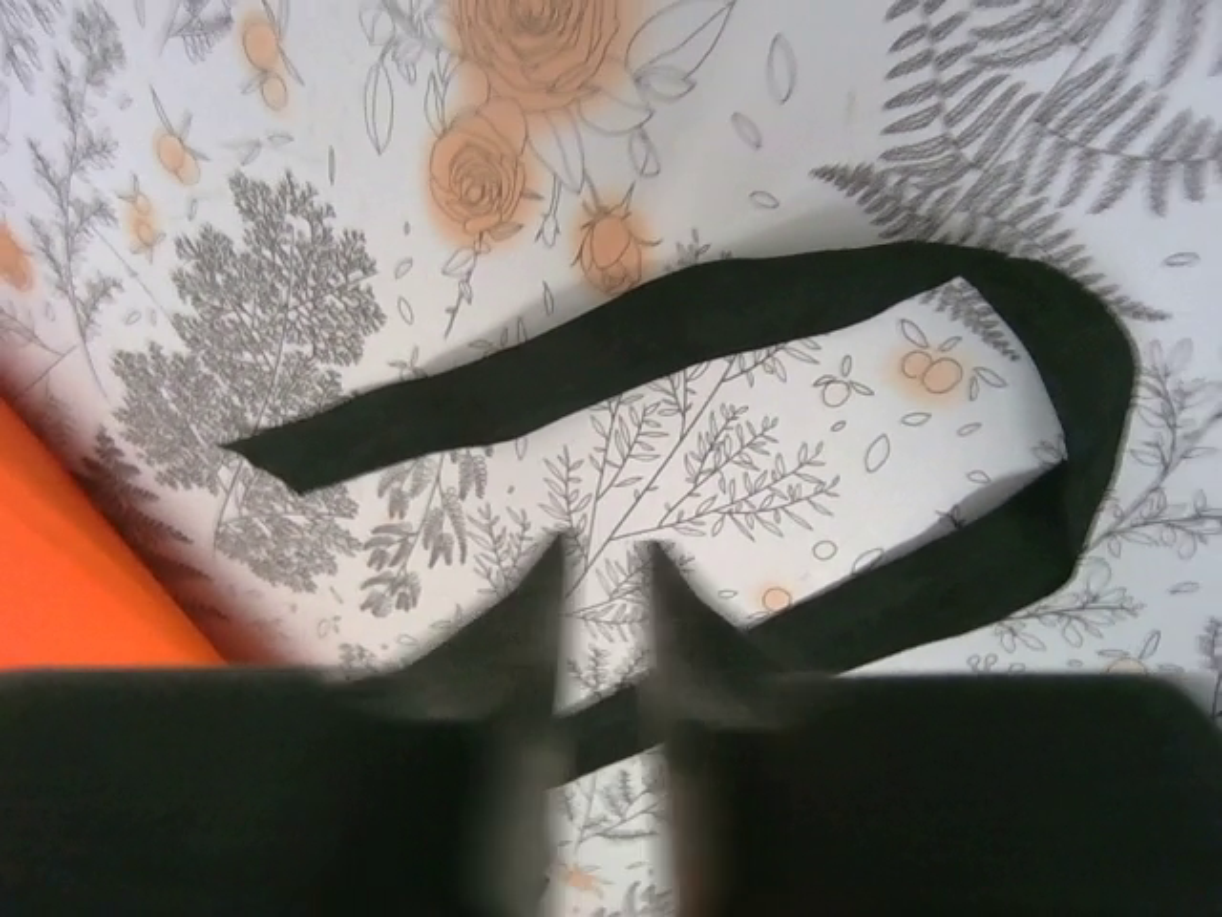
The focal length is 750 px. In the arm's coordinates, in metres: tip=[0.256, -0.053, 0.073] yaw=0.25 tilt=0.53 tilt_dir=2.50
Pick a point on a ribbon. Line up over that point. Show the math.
Ribbon: pixel (764, 306)
Spot straight below the gripper: (689, 431)
Error right in the picture ≈ 0.018 m
Error up in the picture ≈ 0.037 m
Picture right, in the arm's axes = (cos(yaw), sin(yaw)) = (cos(0.25), sin(0.25)) = (0.969, 0.247)
Picture up, in the arm's axes = (-sin(yaw), cos(yaw)) = (-0.247, 0.969)
Move = error right × picture right + error up × picture up = 0.018 × (0.969, 0.247) + 0.037 × (-0.247, 0.969) = (0.008, 0.040) m
Target = tip + move = (0.256, -0.053) + (0.008, 0.040) = (0.264, -0.013) m
Distance to move = √(0.008² + 0.040²) = 0.041 m
Lined up already (within 0.02 m)? 0.041 ≥ 0.02, so no
